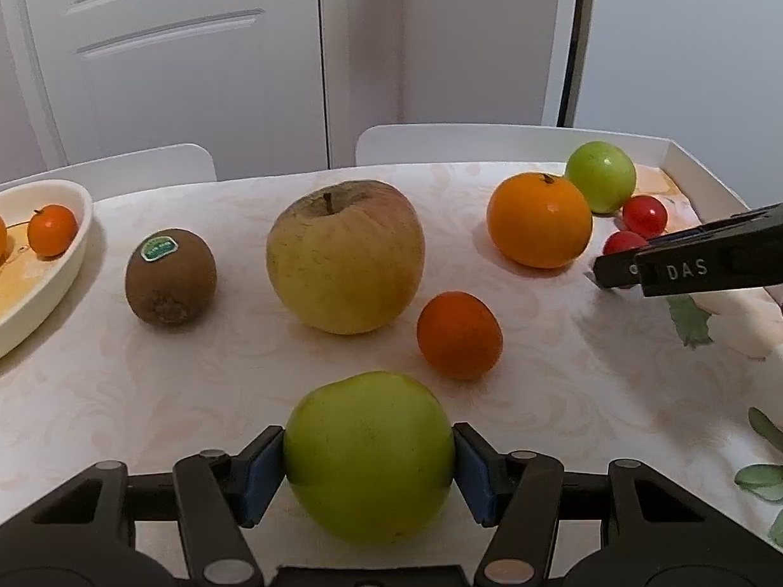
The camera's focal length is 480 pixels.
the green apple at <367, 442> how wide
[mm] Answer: 48 mm wide.
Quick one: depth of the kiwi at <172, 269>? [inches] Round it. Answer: Estimated at 8 in.
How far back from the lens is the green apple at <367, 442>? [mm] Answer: Looks like 120 mm.
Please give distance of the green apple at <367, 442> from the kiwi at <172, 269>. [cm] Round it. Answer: Close to 14 cm.
